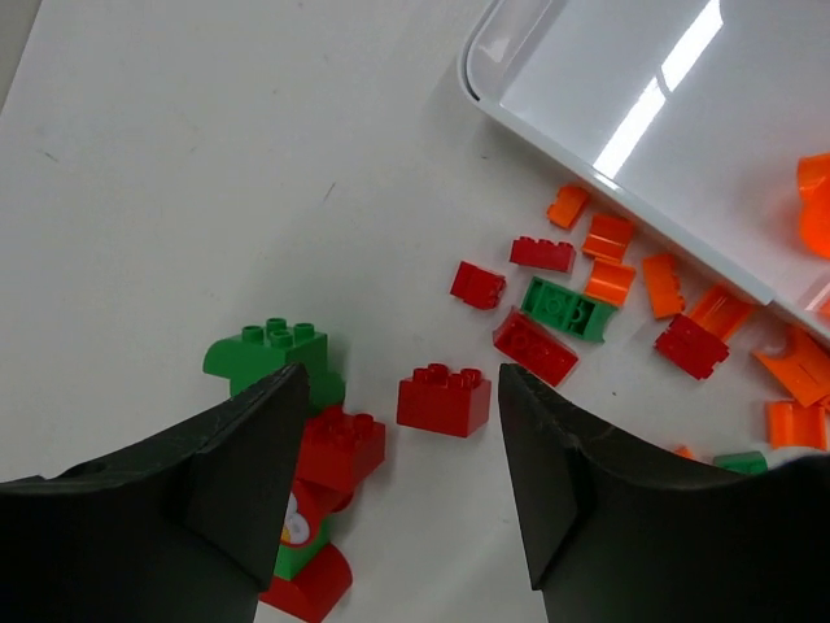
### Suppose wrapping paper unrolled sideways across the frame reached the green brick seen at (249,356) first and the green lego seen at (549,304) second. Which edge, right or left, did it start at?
Left.

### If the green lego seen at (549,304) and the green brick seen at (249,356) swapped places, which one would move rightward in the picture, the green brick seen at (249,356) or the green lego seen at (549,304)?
The green brick.

